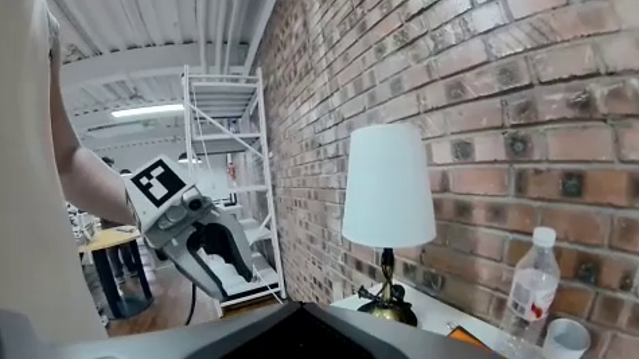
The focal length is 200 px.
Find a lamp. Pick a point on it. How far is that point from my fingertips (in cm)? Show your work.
Where the fingertips would meet: at (296, 300), depth ≈ 10.7 cm
Lamp: at (390, 205), depth ≈ 30.4 cm
Forward = object depth - fingertip depth = 30.4 - 10.7 = 19.7 cm
Right of the fingertips ≈ 13.5 cm
Down from the fingertips ≈ -5.4 cm
Total distance = √(forward² + right² + down²) = √(19.7² + 13.5² + (-5.4)²) = 24.5 cm
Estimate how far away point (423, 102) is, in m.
0.43
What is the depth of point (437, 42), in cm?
35.0
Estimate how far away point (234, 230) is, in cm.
27.1
